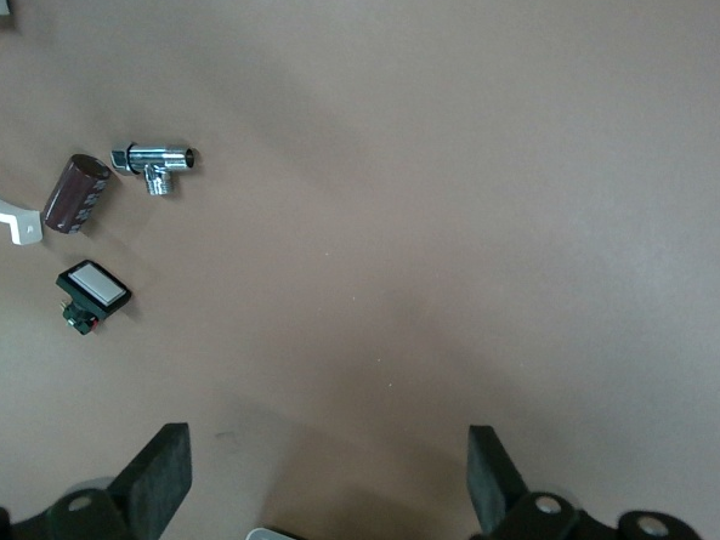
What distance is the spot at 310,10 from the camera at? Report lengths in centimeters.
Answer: Roughly 31.9 cm.
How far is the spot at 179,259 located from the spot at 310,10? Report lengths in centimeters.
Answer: Looks like 22.0 cm.
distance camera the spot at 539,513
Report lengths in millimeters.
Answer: 102 mm.
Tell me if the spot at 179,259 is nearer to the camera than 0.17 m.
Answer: No
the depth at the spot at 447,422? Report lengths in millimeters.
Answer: 410 mm, roughly.
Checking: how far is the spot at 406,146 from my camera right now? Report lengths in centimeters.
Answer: I'd say 33.8 cm.
